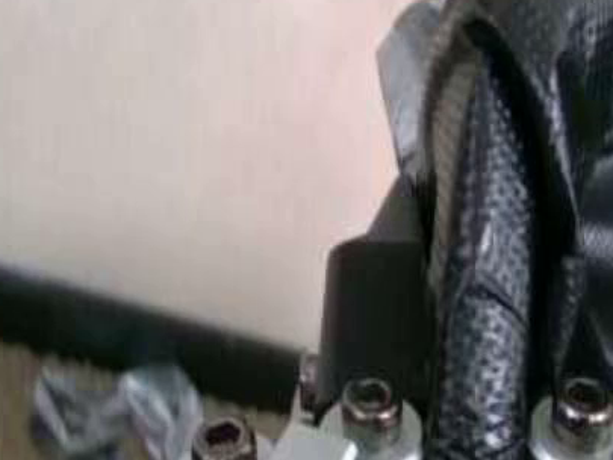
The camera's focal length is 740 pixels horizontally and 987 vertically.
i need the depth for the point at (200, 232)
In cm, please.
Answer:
45.9 centimeters
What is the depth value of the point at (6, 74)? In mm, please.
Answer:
392 millimeters
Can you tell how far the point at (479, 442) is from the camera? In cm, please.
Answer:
9.9 centimeters
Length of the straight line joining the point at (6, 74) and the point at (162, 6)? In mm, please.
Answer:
88 millimeters
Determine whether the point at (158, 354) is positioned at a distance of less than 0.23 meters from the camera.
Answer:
No
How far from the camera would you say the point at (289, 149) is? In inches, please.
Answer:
16.7 inches
